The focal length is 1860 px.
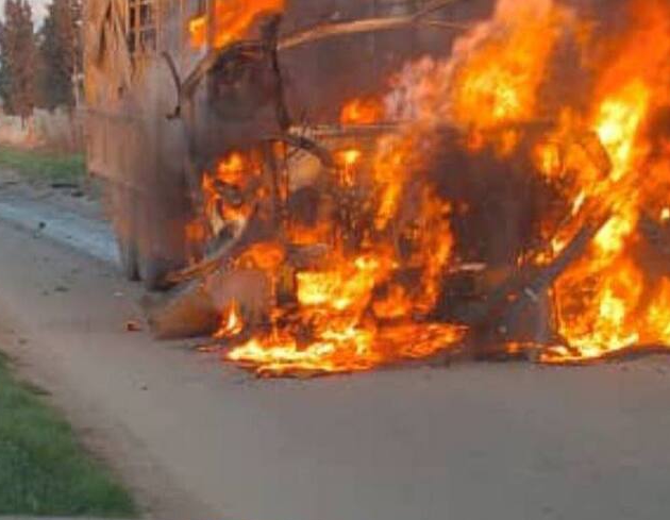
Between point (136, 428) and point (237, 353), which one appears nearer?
point (136, 428)

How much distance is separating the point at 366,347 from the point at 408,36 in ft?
8.96

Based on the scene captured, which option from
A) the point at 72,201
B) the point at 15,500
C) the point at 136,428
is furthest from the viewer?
the point at 72,201

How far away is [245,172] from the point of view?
14.0m

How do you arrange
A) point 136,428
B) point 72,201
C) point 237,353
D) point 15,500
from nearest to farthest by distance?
1. point 15,500
2. point 136,428
3. point 237,353
4. point 72,201

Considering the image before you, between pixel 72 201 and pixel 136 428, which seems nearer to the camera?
pixel 136 428

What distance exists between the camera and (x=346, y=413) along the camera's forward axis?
35.1 ft

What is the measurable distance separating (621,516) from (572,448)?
164 centimetres

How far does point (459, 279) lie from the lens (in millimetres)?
13345

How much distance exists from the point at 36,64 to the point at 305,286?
58822 millimetres

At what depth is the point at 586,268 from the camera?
13.5 m

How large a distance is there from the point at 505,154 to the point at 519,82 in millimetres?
525

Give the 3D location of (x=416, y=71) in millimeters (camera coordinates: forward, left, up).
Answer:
(13970, -611, 1412)

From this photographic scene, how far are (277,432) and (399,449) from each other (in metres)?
0.88

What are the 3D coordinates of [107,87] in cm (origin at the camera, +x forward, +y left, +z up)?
(1881, 229, 173)

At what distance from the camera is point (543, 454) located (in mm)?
9273

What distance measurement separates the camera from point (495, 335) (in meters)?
13.2

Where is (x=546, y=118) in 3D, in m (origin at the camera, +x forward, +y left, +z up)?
(13.23, -1.50, 1.01)

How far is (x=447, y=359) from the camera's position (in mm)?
12671

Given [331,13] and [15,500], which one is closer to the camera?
[15,500]

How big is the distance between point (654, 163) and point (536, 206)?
981mm

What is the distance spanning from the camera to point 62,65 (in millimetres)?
57269

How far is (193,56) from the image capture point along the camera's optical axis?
14.7m
